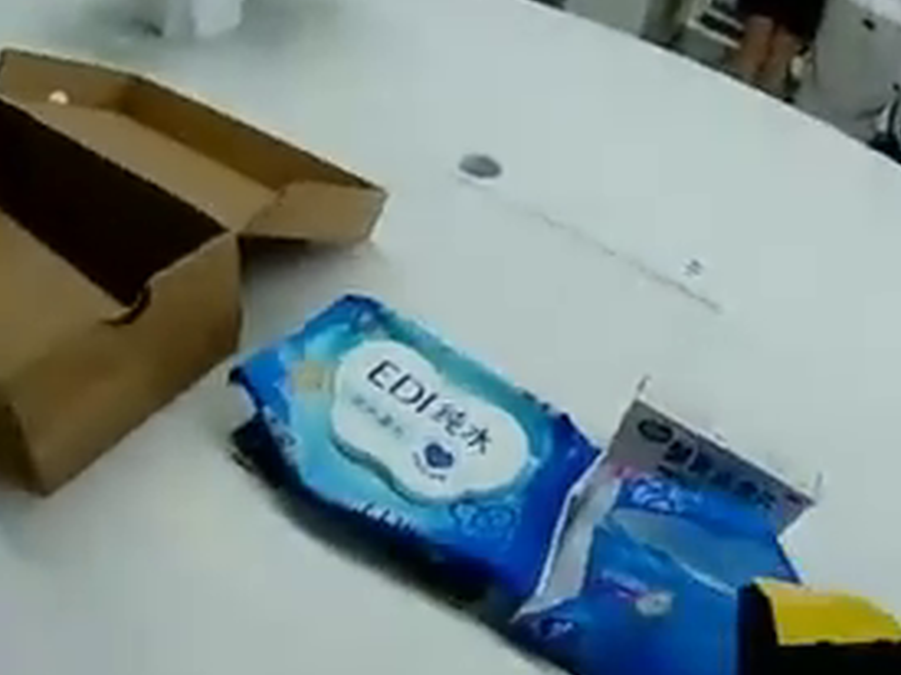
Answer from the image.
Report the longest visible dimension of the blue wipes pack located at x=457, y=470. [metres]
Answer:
Approx. 0.175 metres.
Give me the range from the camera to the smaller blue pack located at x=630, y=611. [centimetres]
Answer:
Approx. 26.2 centimetres.
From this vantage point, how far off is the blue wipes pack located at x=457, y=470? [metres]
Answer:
Approx. 0.329 metres.
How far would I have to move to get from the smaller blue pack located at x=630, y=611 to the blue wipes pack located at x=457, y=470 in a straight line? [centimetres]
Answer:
Approx. 11.0 centimetres.
